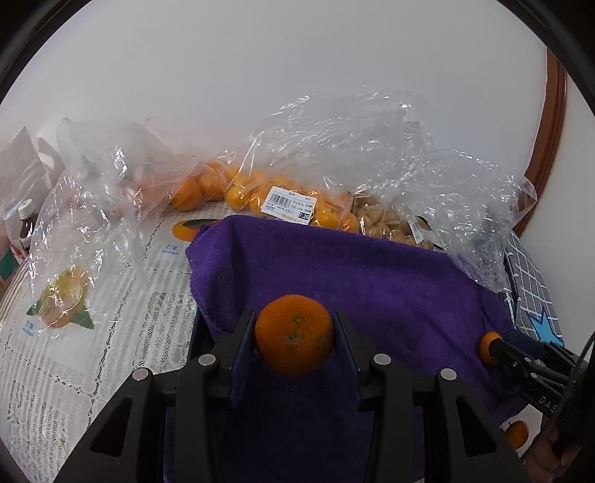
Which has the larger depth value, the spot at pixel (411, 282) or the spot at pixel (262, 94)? The spot at pixel (262, 94).
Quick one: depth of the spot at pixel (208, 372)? ~6.9 centimeters.
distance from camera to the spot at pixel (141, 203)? ~18.1 centimeters.
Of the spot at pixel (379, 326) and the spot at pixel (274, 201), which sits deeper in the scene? The spot at pixel (274, 201).
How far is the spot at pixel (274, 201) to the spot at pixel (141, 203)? ~14.8 centimeters.
